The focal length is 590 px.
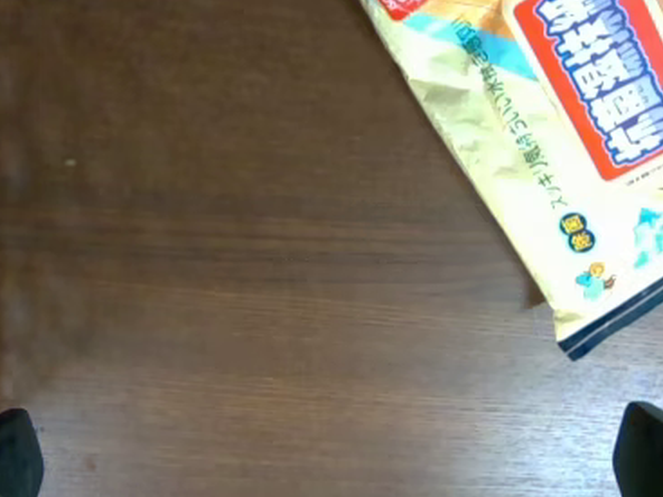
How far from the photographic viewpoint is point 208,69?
26.1 centimetres

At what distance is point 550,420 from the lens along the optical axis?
0.317 m

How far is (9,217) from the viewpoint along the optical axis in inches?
10.73

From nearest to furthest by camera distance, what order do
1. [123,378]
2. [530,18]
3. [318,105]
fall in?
[530,18], [318,105], [123,378]

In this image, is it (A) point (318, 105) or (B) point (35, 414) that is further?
(B) point (35, 414)

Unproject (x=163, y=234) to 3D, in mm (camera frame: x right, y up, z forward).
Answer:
(-80, 7, 279)

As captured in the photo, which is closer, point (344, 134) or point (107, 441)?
point (344, 134)

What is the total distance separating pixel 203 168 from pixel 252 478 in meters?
0.166

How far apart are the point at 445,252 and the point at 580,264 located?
62 millimetres

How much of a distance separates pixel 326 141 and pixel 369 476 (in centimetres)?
18.0

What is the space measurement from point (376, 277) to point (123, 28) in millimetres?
163

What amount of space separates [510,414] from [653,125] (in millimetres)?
163

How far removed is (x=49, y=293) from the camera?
28.3 cm

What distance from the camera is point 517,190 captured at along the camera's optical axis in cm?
25.8

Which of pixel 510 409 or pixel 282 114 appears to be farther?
pixel 510 409

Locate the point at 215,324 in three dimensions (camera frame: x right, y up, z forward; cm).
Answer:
(-5.7, -3.7, 29.2)

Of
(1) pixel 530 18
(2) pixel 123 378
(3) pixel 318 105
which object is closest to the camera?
(1) pixel 530 18

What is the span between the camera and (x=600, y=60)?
9.19 inches

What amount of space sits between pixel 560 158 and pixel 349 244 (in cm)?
10.3

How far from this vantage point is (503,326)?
301 millimetres

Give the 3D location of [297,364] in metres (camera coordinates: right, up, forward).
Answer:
(-0.017, -0.059, 0.300)

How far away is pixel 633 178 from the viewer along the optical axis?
24.7 cm

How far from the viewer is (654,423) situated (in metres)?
0.086
